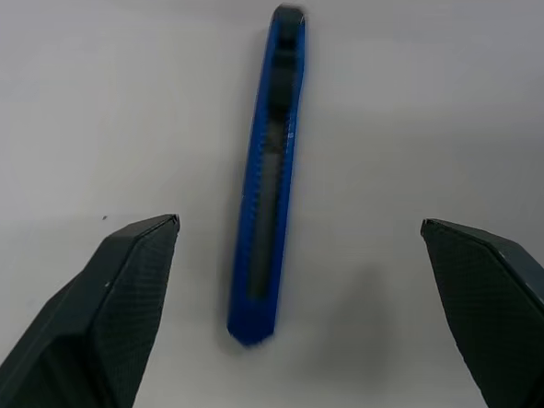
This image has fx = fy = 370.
Question: Please tell me the depth of the surface at <336, 311> as seen from the camera. Roughly is fine.
Answer: About 0.11 m

Question: Report the depth value at the surface at <256, 156>. Roughly is fine.
Answer: About 0.12 m

Question: Between the surface at <52, 304> and the surface at <339, 261>, how far is it? Roughly is fine.
Answer: About 0.08 m

Question: Depth order question: does the surface at <359, 367> come after the surface at <52, 304> going away from the camera?
Answer: Yes

Question: Given the surface at <124, 230> and the surface at <258, 186>, return the one closer to the camera.
Answer: The surface at <124, 230>

